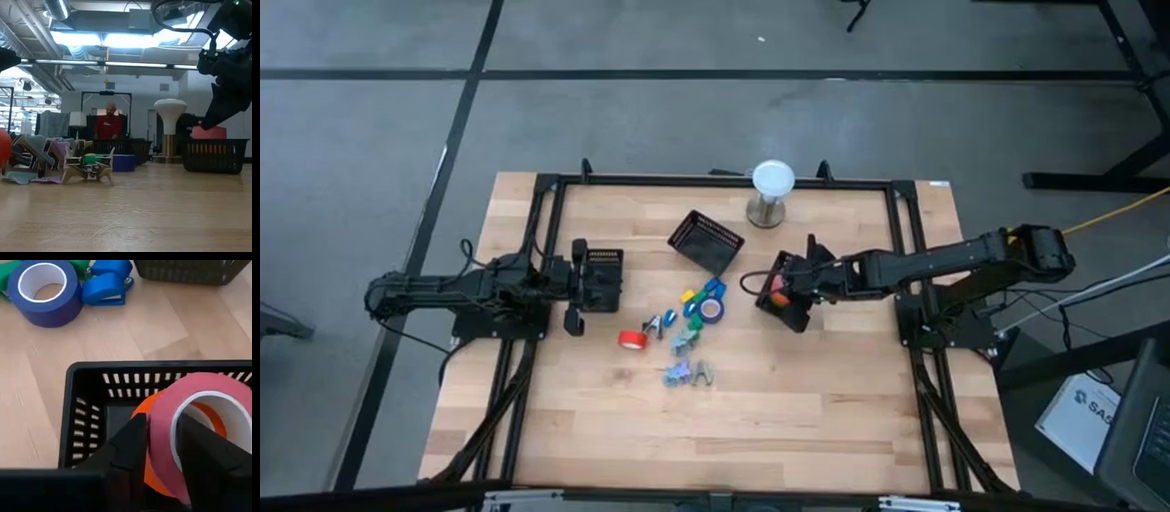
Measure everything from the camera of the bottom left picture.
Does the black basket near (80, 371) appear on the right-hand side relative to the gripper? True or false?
False
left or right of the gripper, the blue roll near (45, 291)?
That's left.
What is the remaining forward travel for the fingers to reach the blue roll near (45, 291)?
Around 5.6 inches to go.
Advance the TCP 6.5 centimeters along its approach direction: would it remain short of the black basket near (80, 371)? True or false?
False
